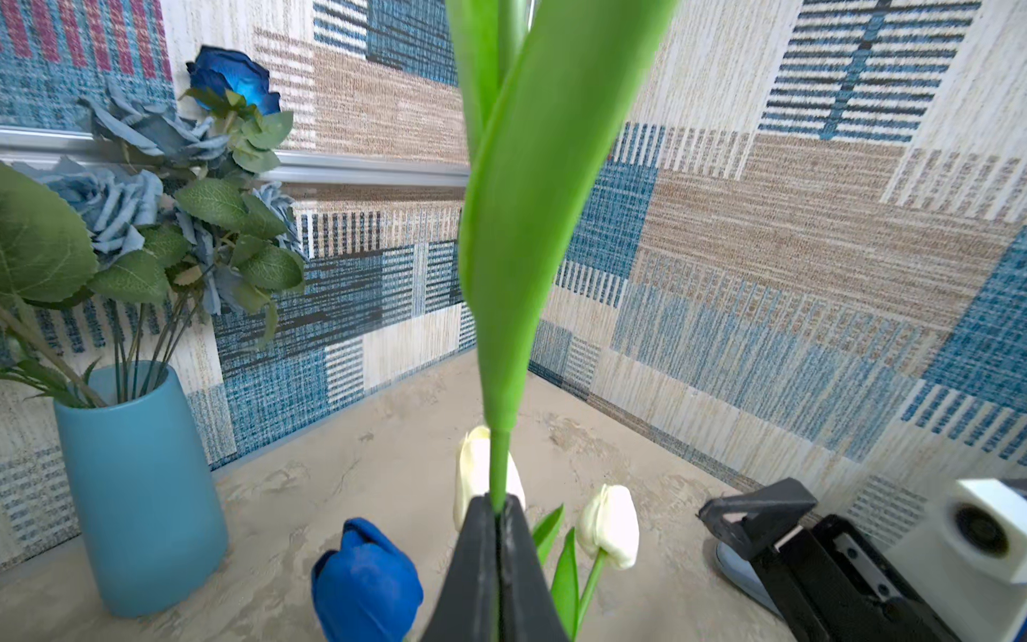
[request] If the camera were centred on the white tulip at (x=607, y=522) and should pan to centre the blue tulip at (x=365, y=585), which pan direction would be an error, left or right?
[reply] Right.
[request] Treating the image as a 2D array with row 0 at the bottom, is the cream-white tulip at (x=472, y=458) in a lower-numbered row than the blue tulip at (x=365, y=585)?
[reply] No.
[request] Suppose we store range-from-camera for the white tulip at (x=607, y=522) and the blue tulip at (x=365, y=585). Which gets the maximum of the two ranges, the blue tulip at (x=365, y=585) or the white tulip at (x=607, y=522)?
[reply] The white tulip.
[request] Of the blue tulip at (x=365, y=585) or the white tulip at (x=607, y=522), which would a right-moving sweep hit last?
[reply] The white tulip.
